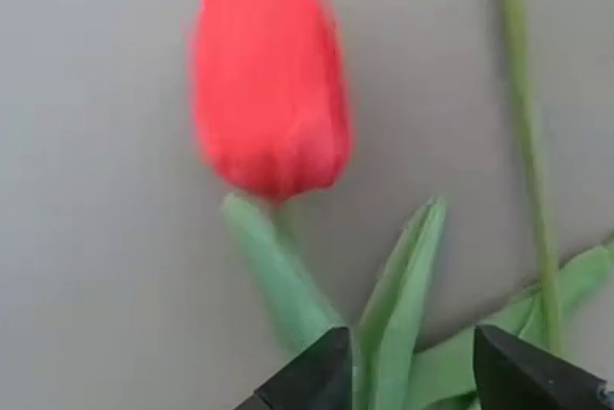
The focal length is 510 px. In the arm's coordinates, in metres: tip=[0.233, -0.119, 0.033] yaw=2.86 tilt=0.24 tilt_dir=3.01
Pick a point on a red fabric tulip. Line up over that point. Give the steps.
Red fabric tulip: pixel (270, 109)
Where the gripper would land: (377, 309)
Offset right in the image ~ -0.026 m
Offset up in the image ~ 0.051 m
Image right, in the arm's axes = (cos(yaw), sin(yaw)) = (cos(2.86), sin(2.86)) = (-0.961, 0.278)
Image up, in the arm's axes = (-sin(yaw), cos(yaw)) = (-0.278, -0.961)
Move = offset right * image right + offset up * image up = -0.026 * (-0.961, 0.278) + 0.051 * (-0.278, -0.961) = (0.011, -0.056) m
Goal = tip + move = (0.233, -0.119) + (0.011, -0.056) = (0.244, -0.175) m
Distance to move = sqrt(0.011**2 + (-0.056)**2) = 0.057 m
Lined up to begin with (within 0.02 m)? 0.057 >= 0.02, so no
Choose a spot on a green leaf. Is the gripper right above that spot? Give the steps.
Green leaf: pixel (387, 331)
Where the gripper would land: (377, 309)
Offset right in the image ~ 0.001 m
Offset up in the image ~ -0.005 m
Image right, in the arm's axes = (cos(yaw), sin(yaw)) = (cos(2.86), sin(2.86)) = (-0.961, 0.278)
Image up, in the arm's axes = (-sin(yaw), cos(yaw)) = (-0.278, -0.961)
Move = offset right * image right + offset up * image up = 0.001 * (-0.961, 0.278) + (-0.005) * (-0.278, -0.961) = (0.000, 0.005) m
Goal = tip + move = (0.233, -0.119) + (0.000, 0.005) = (0.233, -0.114) m
Distance to move = sqrt(0.000**2 + 0.005**2) = 0.005 m
Lined up (within 0.02 m)? 0.005 < 0.02, so yes
